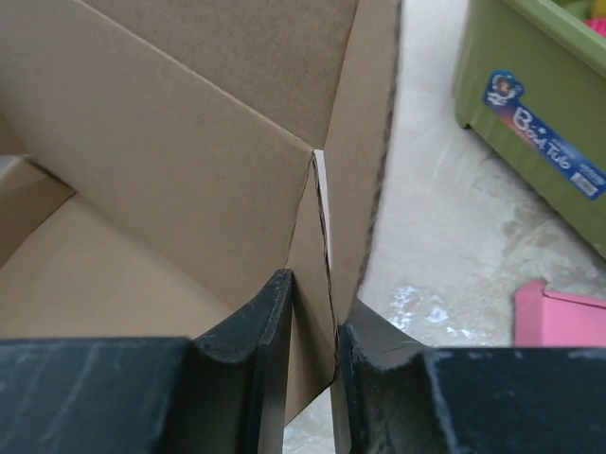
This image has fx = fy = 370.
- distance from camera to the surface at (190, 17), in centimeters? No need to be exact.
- 13 cm
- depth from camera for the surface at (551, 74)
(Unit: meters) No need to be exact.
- 0.24 m
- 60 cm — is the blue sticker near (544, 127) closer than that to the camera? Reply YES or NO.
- YES
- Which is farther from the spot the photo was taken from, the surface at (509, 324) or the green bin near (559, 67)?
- The surface at (509, 324)
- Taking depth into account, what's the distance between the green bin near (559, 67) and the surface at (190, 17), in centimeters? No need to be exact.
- 22 cm
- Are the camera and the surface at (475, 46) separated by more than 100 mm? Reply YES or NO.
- YES
